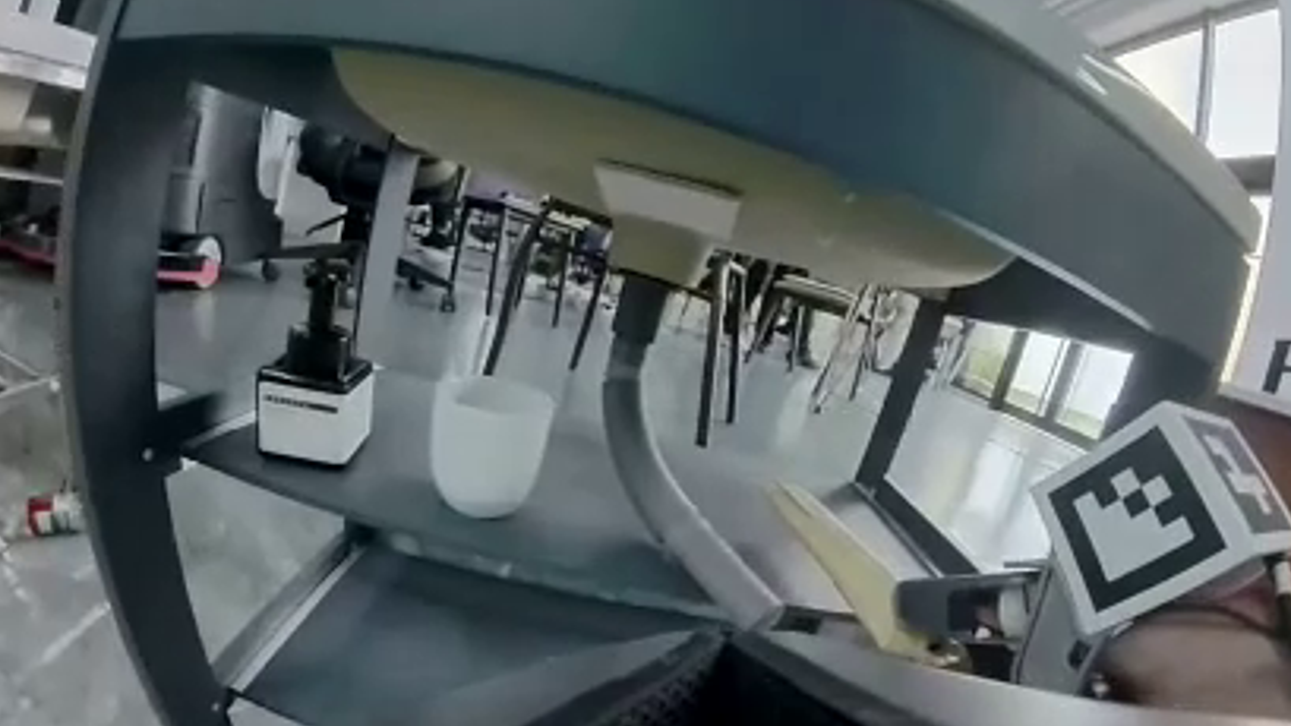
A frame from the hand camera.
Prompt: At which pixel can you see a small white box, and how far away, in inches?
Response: (310, 408), 10 inches

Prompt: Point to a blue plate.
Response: blue plate not visible

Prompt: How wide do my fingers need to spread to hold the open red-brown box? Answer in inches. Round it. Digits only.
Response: can't see any open red-brown box

